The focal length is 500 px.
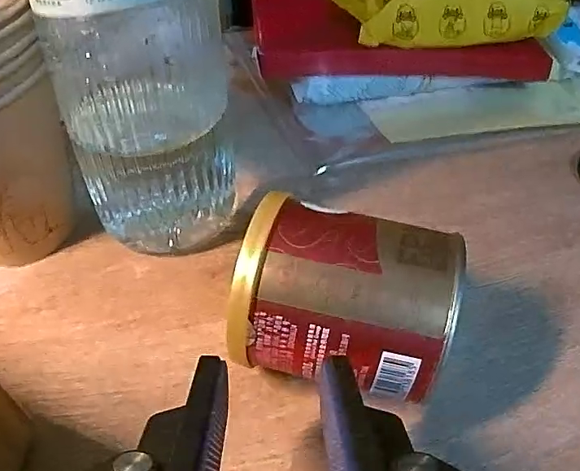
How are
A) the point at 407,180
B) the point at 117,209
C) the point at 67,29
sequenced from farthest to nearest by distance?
the point at 407,180 → the point at 117,209 → the point at 67,29

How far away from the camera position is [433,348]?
5.14 inches

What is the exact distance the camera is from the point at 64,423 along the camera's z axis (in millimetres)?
151

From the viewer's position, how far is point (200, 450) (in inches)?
3.33

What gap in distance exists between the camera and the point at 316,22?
27.1 cm

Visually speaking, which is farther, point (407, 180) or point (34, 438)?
point (407, 180)

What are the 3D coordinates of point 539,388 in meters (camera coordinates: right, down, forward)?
(0.091, 0.055, 0.161)

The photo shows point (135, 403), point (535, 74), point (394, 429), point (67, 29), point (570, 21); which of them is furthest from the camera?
point (570, 21)

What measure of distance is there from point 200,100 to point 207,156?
2.5cm

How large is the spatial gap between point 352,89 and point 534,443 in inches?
7.95

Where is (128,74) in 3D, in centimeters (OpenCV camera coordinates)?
(-4.9, -5.0, 14.3)

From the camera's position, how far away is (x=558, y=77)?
0.284m

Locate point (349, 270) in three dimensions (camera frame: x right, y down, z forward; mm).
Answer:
(16, 9, 134)

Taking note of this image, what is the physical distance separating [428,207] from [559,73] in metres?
0.160

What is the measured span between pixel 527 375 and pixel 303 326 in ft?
0.305

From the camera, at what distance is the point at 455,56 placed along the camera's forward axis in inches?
10.21

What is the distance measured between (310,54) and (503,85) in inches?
4.93

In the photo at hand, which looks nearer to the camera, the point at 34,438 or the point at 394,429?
the point at 394,429

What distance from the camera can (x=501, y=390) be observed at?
161mm

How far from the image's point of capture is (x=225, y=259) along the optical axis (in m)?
0.202

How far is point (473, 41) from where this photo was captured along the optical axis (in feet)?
0.835

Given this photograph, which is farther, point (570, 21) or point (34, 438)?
point (570, 21)
